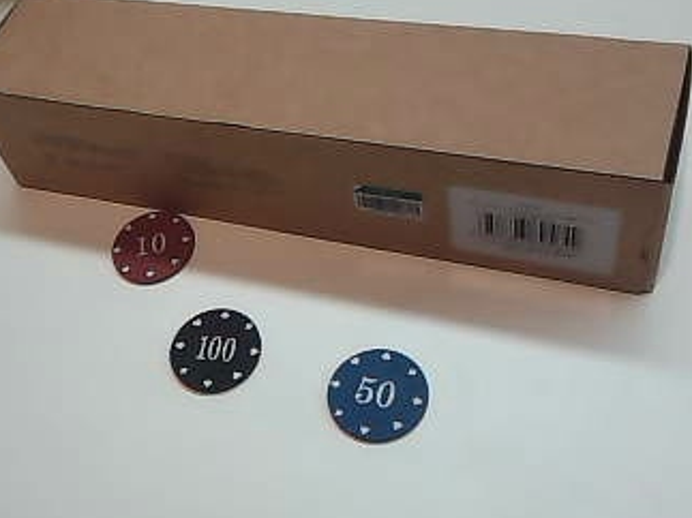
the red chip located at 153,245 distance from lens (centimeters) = 43.1
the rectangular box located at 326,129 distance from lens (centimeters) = 36.8
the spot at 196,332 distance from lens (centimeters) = 40.2
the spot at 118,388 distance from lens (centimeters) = 39.4
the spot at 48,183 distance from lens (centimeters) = 45.4
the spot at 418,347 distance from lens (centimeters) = 38.6
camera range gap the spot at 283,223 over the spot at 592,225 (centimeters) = 5.9
